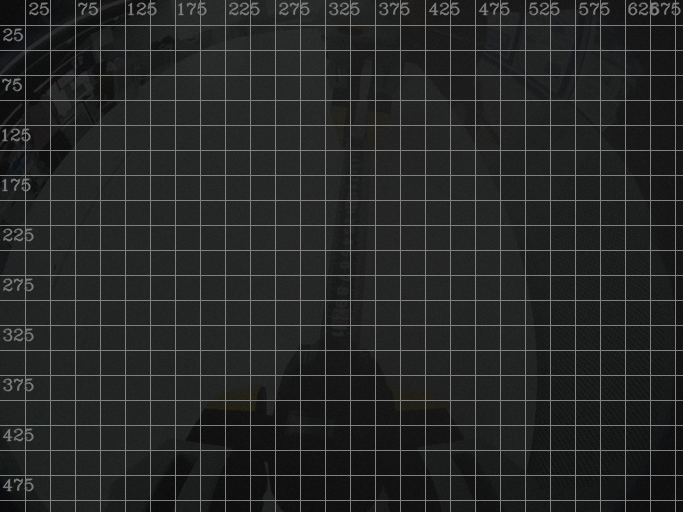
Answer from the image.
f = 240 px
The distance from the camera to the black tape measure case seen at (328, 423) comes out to 2.7 inches.
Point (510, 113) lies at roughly 49.8 inches from the camera.
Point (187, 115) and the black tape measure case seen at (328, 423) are 20.0 inches apart.
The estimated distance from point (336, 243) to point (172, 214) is 7.0 inches.
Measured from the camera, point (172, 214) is 8.3 inches away.
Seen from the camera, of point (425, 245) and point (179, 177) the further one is point (179, 177).
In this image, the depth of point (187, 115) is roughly 13.2 inches.
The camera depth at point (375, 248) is 7.7 inches.
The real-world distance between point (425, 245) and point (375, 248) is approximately 1.7 inches.
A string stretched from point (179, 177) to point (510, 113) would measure 80.4 inches.
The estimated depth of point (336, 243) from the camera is 7.5 inches.
